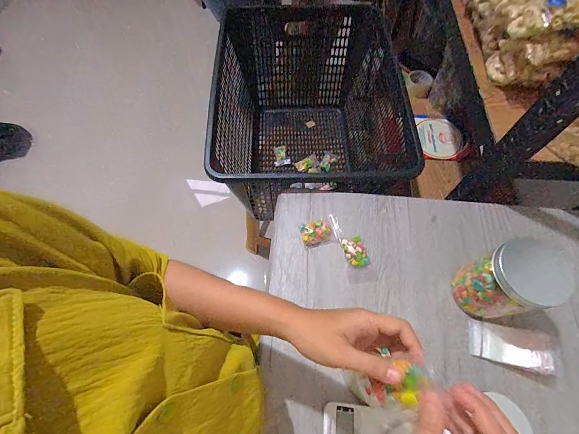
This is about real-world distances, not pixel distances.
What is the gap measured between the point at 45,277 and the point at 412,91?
1.172m

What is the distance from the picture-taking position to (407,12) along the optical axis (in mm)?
1065

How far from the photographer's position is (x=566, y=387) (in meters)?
0.436

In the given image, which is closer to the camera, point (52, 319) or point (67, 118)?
point (52, 319)

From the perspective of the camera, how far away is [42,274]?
0.610ft

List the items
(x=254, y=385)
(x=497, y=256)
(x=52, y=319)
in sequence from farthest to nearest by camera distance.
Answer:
1. (x=497, y=256)
2. (x=254, y=385)
3. (x=52, y=319)

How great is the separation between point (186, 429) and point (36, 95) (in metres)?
0.611

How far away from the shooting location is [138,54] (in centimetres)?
44.5

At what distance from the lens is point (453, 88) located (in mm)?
993

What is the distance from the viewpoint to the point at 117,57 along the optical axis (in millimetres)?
448

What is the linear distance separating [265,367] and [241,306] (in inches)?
7.69

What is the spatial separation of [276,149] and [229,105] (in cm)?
22.9

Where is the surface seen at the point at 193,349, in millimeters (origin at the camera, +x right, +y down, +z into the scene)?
(-79, 109, 242)

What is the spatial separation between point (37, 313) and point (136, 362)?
6.4cm

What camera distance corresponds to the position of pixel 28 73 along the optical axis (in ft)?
1.589

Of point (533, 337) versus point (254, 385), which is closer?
point (254, 385)

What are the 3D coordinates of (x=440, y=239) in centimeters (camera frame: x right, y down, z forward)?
(26.9, 4.0, 52.1)

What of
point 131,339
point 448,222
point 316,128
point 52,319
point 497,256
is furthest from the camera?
point 316,128

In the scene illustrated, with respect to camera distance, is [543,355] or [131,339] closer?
[131,339]

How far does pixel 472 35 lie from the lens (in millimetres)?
623

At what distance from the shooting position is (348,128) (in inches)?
37.71

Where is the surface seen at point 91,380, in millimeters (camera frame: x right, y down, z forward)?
(-115, 95, 171)

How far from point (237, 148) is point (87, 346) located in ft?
2.218
